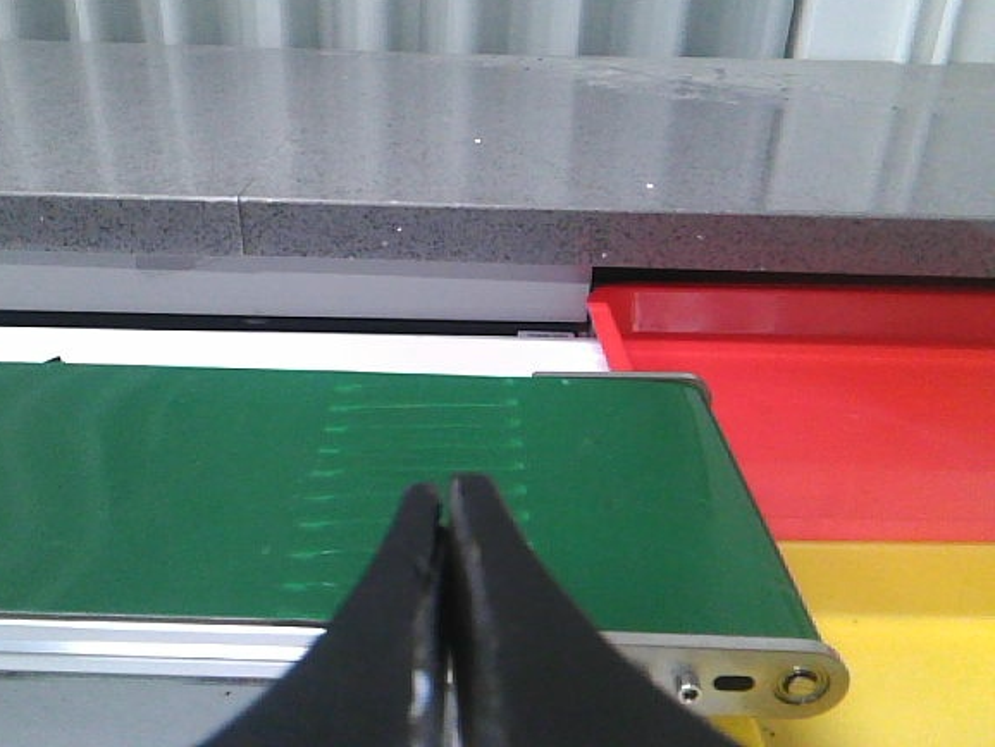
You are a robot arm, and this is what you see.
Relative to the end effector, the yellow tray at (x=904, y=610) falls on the right.
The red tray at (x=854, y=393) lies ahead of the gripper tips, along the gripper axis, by 34.2 centimeters.
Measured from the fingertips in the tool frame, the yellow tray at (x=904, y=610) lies 18.2 centimeters to the right, 15.6 centimeters down and 17.3 centimeters forward.
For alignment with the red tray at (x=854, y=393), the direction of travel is right.
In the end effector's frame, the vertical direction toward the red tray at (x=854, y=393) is down.
